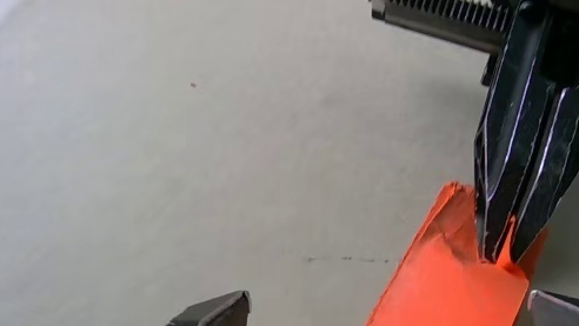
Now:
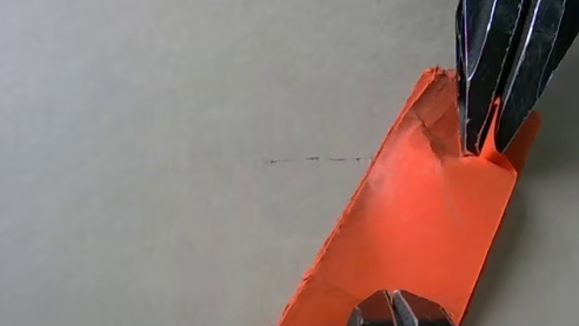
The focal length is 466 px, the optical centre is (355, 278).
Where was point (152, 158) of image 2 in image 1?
[203, 251]
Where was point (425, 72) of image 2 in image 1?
[446, 185]
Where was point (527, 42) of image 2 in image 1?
[539, 174]
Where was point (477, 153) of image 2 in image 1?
[493, 261]
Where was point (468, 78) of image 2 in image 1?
[488, 199]
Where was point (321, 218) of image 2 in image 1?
[353, 314]
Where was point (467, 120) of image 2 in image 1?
[486, 233]
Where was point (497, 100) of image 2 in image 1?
[512, 218]
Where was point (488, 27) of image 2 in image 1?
[506, 159]
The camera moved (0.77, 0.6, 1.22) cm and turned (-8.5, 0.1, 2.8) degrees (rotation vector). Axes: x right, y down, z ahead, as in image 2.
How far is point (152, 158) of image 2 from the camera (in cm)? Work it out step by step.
Same point in image 1: (203, 251)
Lens distortion: small
With the camera's turn undone = (203, 251) rotated by (8.5, -0.1, -2.8) degrees = (196, 188)
Parallax in x = 196 - 152 = 44 px
Pixels from centre = 196 - 355 = -159 px
Depth = (focal length * move right - pixels from centre * move ahead) / parallax = (466 * 0.77 - (-159) * 1.22) / 44 = (358.82 - (-193.98)) / 44 = 552.8 / 44 = 12.6 cm
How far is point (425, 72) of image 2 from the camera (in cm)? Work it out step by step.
Same point in image 1: (446, 185)
Lens distortion: small
With the camera's turn undone = (446, 185) rotated by (8.5, -0.1, -2.8) degrees = (442, 106)
Parallax in y = 106 - 72 = 34 px
Pixels from centre = 106 - 278 = -172 px
Depth = (focal length * move down - pixels from centre * move ahead) / parallax = (466 * 0.6 - (-172) * 1.22) / 34 = (279.6 - (-209.84)) / 34 = 489.44 / 34 = 14.4 cm
